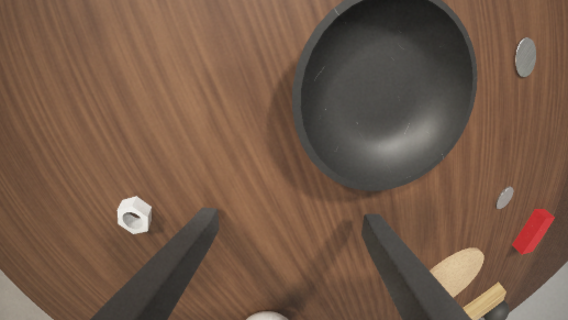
### In the image from the wrist camera, what shift lines the gripper up on the block seen at <533, 231>? Roughly is fine. Answer in a sentence.
Before approaching the block seen at <533, 231>, the arm must first move 24 cm right and 7 cm down.

### In the image from the wrist camera, what shift lines the gripper up on the block seen at <485, 301>? Roughly is fine. Answer in a sentence.
Before approaching the block seen at <485, 301>, the arm must first move 24 cm right and 18 cm down.

### In the image from the wrist camera, what shift lines the gripper up on the ball seen at <498, 313>? Roughly is fine. Answer in a sentence.
Before approaching the ball seen at <498, 313>, the arm must first move 28 cm right and 22 cm down.

### In the image from the wrist camera, what shift lines the gripper up on the coaster seen at <458, 269>? Roughly is fine. Answer in a sentence.
Before approaching the coaster seen at <458, 269>, the arm must first move 15 cm right and 9 cm down.

### In the image from the wrist camera, what shift lines the gripper up on the bowl seen at <383, 87>? Roughly is fine. Answer in a sentence.
Before approaching the bowl seen at <383, 87>, the arm must first move 4 cm right and 6 cm up.

